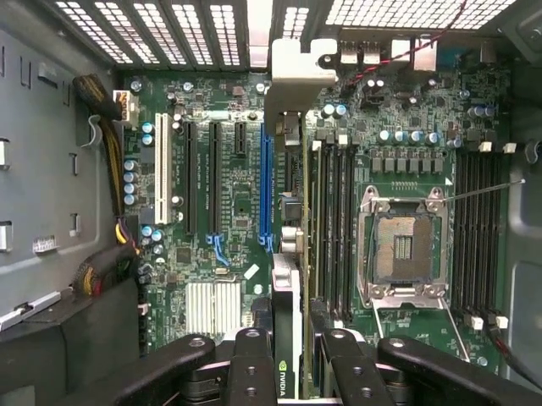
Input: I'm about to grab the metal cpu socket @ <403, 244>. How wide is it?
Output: 4.9 cm
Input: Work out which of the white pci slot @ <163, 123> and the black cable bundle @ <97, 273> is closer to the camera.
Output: the black cable bundle
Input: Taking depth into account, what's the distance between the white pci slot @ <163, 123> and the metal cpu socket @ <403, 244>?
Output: 21.7 cm
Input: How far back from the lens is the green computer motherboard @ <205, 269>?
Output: 27.4 cm
